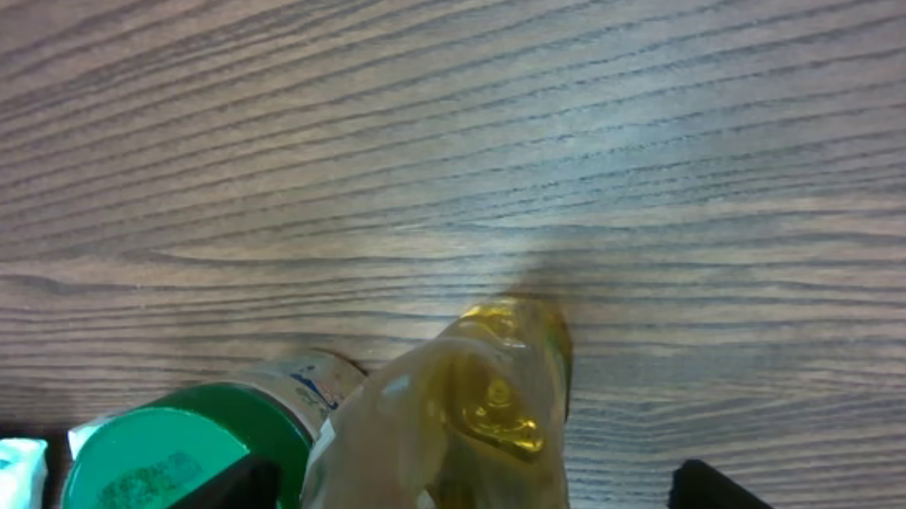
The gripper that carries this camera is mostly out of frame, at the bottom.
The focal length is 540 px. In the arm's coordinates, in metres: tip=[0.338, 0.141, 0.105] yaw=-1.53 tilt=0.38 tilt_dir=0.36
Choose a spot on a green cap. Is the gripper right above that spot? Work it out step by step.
Green cap: at (164, 447)
Spot straight below the gripper: (486, 485)
Offset right in the image ≈ -0.089 m
Offset up in the image ≈ -0.010 m (as if seen from straight overhead; perspective puts the point's pixel above the landing spot)
Image right, in the arm's axes = (cos(yaw), sin(yaw)) = (cos(-1.53), sin(-1.53)) = (0.041, -0.999)
Image up, in the arm's axes = (-sin(yaw), cos(yaw)) = (0.999, 0.041)
Move = offset right * image right + offset up * image up = -0.089 * (0.041, -0.999) + (-0.010) * (0.999, 0.041) = (-0.014, 0.089) m
Goal = tip + move = (0.338, 0.141) + (-0.014, 0.089) = (0.324, 0.230) m
Length of the move = sqrt((-0.014)^2 + 0.089^2) = 0.090 m
Lined up (within 0.02 m)? 0.090 >= 0.02, so no
